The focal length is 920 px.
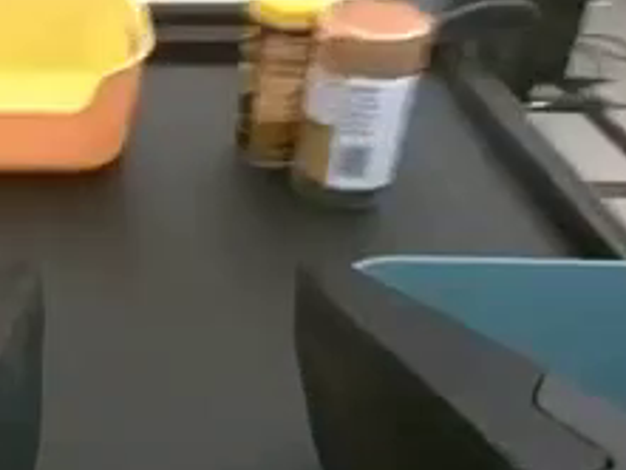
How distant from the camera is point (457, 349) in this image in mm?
88

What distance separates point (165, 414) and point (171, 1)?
429 millimetres

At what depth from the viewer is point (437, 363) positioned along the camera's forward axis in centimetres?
8.4

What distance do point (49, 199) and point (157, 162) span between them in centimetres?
7.9

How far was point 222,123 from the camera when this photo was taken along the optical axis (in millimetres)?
619

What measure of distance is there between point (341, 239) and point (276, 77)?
102 millimetres

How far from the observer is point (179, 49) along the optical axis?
2.247 feet

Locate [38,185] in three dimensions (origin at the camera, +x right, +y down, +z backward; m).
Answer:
(-0.162, -0.028, -0.527)

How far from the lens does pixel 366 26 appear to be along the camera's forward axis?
506 mm

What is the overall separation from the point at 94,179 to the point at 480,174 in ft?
0.794

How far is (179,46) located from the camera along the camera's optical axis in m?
0.685

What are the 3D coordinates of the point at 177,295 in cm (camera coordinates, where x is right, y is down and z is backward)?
(-7.0, 3.1, -47.1)

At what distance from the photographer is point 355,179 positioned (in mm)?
542

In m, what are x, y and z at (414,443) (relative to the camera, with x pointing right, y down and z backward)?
(0.008, 0.017, -0.082)

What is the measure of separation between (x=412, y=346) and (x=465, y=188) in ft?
1.708

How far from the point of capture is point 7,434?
0.266 feet

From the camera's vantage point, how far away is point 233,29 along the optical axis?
705 millimetres

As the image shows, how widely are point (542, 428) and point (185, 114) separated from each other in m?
0.562
